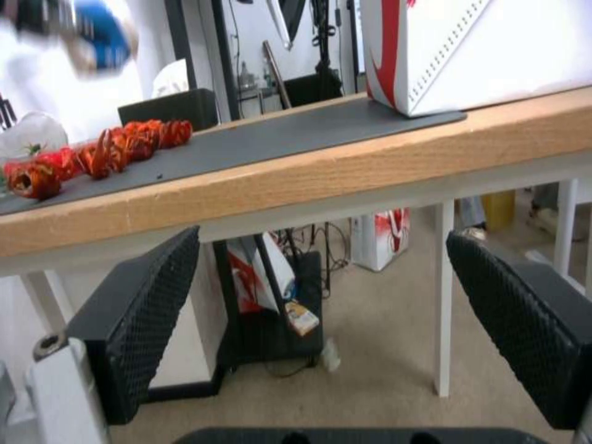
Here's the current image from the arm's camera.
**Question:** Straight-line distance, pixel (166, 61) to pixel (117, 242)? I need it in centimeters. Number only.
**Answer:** 91.4

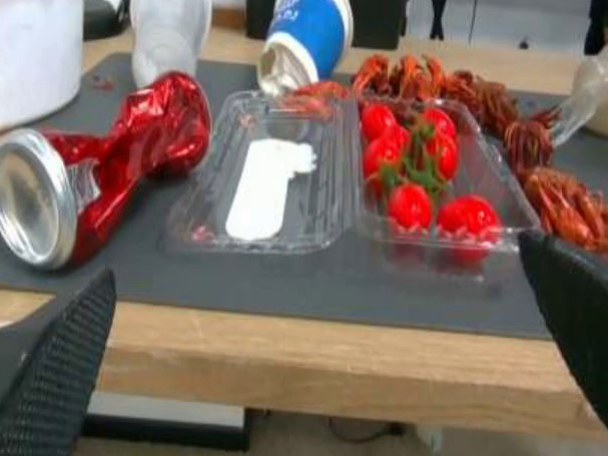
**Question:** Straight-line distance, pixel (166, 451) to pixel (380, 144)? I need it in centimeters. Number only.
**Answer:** 96.7

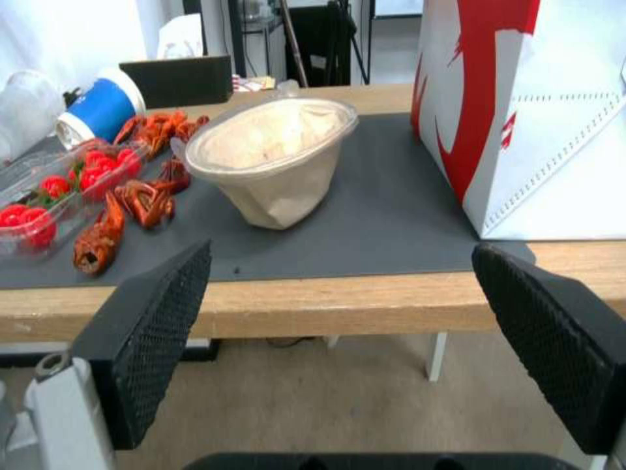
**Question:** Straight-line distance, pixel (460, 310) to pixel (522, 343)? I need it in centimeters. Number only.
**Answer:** 15.5

